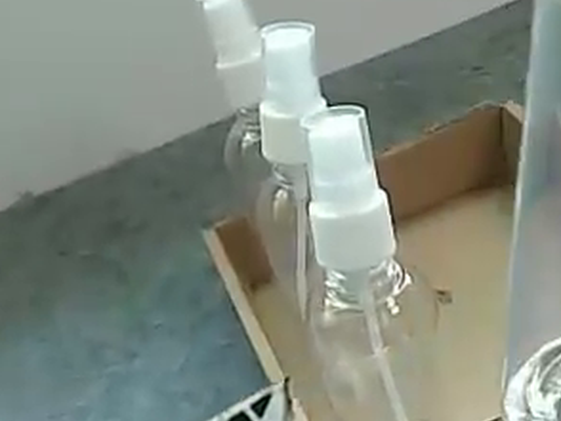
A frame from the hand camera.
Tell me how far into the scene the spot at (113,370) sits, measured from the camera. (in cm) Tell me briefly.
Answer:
Maybe 38.4 cm.
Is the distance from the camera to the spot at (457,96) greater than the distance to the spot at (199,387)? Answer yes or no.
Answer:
yes
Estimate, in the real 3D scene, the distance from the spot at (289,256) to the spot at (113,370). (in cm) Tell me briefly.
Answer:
Close to 12.2 cm.
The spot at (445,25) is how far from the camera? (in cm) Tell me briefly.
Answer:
Close to 54.6 cm.
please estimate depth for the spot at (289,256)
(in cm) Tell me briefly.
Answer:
Estimated at 30.8 cm.
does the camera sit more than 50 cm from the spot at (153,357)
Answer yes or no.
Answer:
no
